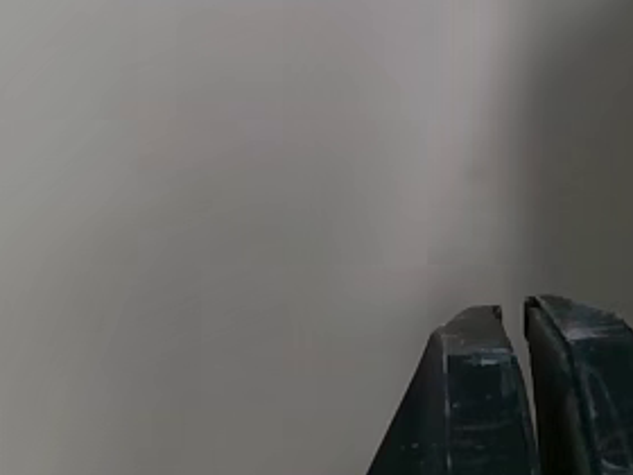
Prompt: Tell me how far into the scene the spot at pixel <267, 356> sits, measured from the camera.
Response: Approx. 15.2 cm

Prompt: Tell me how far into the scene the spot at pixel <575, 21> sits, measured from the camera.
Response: Approx. 14.9 cm

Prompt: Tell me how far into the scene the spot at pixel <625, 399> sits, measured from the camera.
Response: Approx. 7.2 cm

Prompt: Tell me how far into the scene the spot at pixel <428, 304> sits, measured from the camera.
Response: Approx. 14.4 cm

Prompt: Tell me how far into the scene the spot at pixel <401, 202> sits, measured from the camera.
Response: Approx. 15.1 cm

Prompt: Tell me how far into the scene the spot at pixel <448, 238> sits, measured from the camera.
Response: Approx. 14.6 cm

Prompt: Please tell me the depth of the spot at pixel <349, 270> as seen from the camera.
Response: Approx. 15.1 cm

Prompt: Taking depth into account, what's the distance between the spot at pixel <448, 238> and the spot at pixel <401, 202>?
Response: Approx. 1.1 cm

